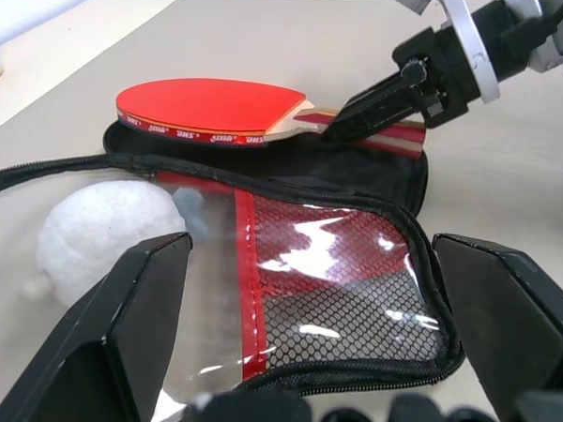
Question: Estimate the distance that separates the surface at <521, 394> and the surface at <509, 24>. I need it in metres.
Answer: 0.217 meters.

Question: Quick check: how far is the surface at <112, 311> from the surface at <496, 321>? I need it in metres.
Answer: 0.073 meters.

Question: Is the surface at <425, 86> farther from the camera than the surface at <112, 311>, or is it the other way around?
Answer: The surface at <425, 86>.

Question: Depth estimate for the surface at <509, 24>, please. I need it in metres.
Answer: 0.208 meters.

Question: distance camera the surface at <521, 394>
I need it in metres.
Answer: 0.067 meters.

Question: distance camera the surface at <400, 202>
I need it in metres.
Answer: 0.259 meters.

